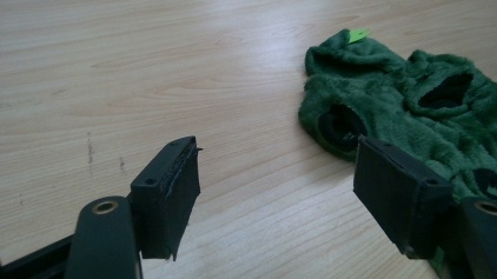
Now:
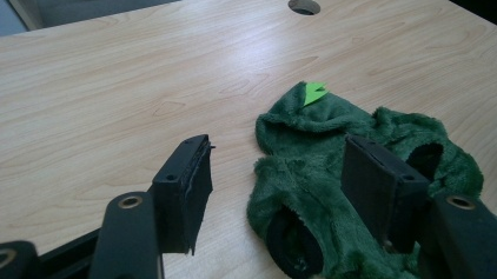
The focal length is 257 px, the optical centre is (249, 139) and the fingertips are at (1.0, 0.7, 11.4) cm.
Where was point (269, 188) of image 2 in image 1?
[318, 97]
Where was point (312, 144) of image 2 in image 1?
[353, 75]
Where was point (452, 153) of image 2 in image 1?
[481, 80]
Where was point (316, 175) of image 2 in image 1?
[357, 93]
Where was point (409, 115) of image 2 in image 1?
[443, 56]
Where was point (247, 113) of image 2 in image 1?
[297, 50]
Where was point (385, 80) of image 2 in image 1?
[420, 39]
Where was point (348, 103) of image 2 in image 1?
[386, 47]
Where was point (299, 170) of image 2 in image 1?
[344, 88]
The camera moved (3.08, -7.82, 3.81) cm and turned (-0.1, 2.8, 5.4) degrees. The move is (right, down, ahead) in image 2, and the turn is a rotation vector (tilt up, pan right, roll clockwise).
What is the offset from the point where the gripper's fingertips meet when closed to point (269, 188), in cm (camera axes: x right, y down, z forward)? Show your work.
Same point in image 1: (318, 97)
Lens distortion: small
With the camera's turn undone = (318, 97) rotated by (0.1, -2.8, -5.4) degrees = (301, 91)
Shift in y = 91 − 188 = -97 px
Pixels from centre = 91 − 139 = -48 px
Depth = (focal length × move down − pixels from centre × move ahead) / shift = (257 × (-7.82) − (-48) × 3.81) / (-97) = (-2009.74 − (-182.88)) / (-97) = -1826.86 / (-97) = 18.8 cm
Right of the camera = (x − centre x) × depth / focal length = (269 − 249) × 18.8 / 257 = 1.5 cm
Down from the camera = (y − centre y) × depth / focal length = (188 − 139) × 18.8 / 257 = 3.6 cm
Offset = (right, down, depth) − fingertips = (1.5, 3.6, 18.8) − (1.0, 0.7, 11.4) = (0.5, 2.9, 7.4) cm
Would closing now pinch that exact spot? no
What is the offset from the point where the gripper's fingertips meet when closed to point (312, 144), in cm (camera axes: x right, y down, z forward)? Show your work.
Same point in image 1: (353, 75)
Lens distortion: small
With the camera's turn undone = (353, 75) rotated by (0.1, -2.8, -5.4) degrees = (332, 67)
Shift in y = 67 − 144 = -77 px
Pixels from centre = 67 − 139 = -72 px
Depth = (focal length × move down − pixels from centre × move ahead) / shift = (257 × (-7.82) − (-72) × 3.81) / (-77) = (-2009.74 − (-274.32)) / (-77) = -1735.42 / (-77) = 22.5 cm
Right of the camera = (x − centre x) × depth / focal length = (312 − 249) × 22.5 / 257 = 5.5 cm
Down from the camera = (y − centre y) × depth / focal length = (144 − 139) × 22.5 / 257 = 0.4 cm
Offset = (right, down, depth) − fingertips = (5.5, 0.4, 22.5) − (1.0, 0.7, 11.4) = (4.5, -0.3, 11.1) cm
Would closing now pinch that exact spot? no
